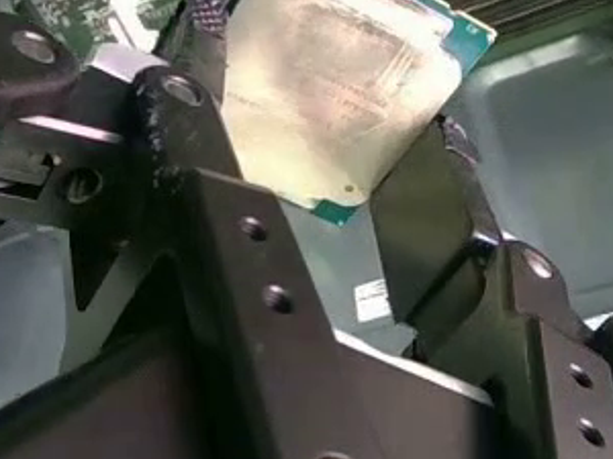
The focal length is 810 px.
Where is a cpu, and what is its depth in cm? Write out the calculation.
Location: (338, 80)
Edge pixels: (226, 24), (420, 130)
Size in pixels = sqrt((420 - 226)^2 + (130 - 24)^2) = 221 px
True size ≈ 4.1 cm
Distance from the camera = focal length * true size / size in pixels = 810 * 4.1 / 221 = 15.0 cm
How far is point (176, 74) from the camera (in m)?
0.118
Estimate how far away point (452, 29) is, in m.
0.142
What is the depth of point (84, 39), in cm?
33.6
